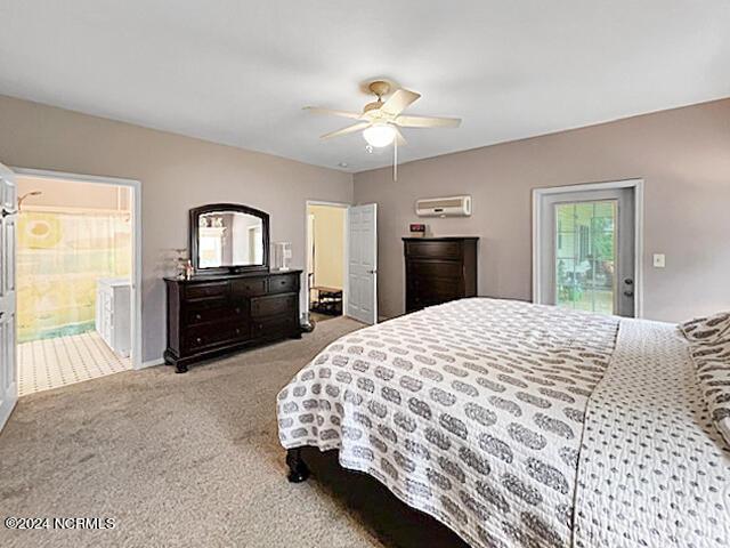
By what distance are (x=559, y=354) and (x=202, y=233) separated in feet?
12.9

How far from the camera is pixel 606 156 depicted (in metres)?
3.72

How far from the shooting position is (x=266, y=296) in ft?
15.1

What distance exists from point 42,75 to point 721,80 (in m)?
5.00

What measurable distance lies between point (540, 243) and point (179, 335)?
161 inches

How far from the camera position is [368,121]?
2848mm

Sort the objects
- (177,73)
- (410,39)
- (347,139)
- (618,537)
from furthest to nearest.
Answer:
1. (347,139)
2. (177,73)
3. (410,39)
4. (618,537)

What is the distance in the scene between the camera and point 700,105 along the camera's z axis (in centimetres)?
319

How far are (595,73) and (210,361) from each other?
439 cm

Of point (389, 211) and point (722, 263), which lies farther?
point (389, 211)

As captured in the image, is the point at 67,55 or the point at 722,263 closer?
the point at 67,55

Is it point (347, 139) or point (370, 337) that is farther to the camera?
point (347, 139)

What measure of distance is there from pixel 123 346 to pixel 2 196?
2204mm

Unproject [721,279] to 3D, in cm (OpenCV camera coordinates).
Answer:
(309, 4, 320)

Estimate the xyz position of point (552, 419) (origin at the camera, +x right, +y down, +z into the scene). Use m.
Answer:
(0.61, 0.47, 1.20)

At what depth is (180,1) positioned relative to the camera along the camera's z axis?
186 cm

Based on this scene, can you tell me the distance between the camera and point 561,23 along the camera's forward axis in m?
2.04

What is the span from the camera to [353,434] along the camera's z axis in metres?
1.66

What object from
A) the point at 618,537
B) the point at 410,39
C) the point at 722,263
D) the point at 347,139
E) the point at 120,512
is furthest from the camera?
the point at 347,139

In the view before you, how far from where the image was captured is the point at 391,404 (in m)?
1.56

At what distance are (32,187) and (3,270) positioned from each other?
10.8 feet

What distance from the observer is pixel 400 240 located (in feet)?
18.7

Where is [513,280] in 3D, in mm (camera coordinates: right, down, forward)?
(1804, 76, 4465)
